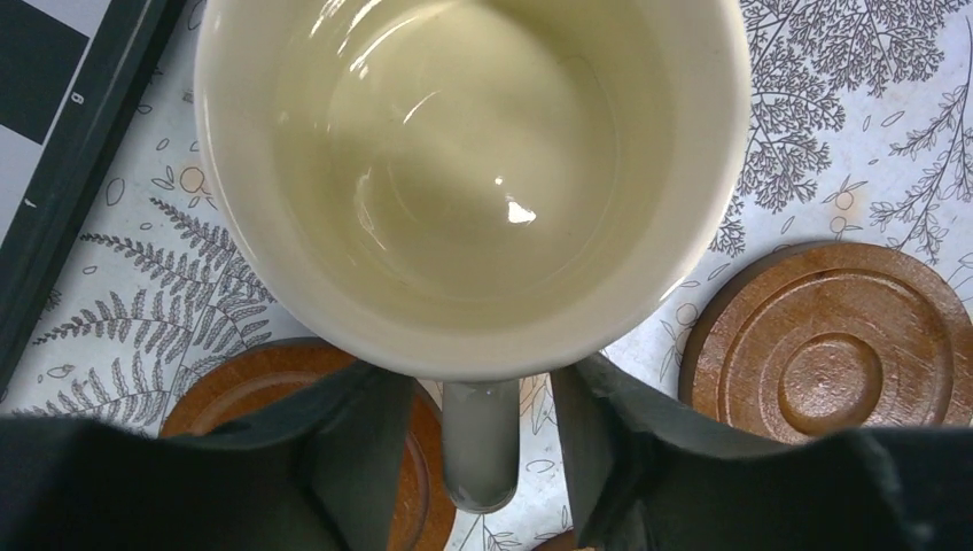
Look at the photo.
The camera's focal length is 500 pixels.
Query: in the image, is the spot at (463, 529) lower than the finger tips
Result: Yes.
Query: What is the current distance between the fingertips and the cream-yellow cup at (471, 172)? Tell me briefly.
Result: Estimated at 62 millimetres.
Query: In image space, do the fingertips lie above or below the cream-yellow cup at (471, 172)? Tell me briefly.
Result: In the image, the fingertips are below the cream-yellow cup at (471, 172).
